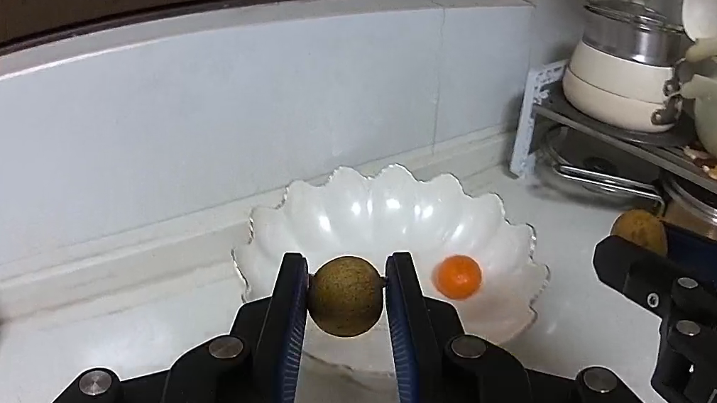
From this photo, how wide is the small orange citrus fruit?
[A] 10 cm
[B] 47 cm
[C] 22 cm
[D] 5 cm
-> [D]
Need depth of the small orange citrus fruit from the camera.
[A] 19 cm
[B] 40 cm
[C] 4 cm
[D] 9 cm
-> [B]
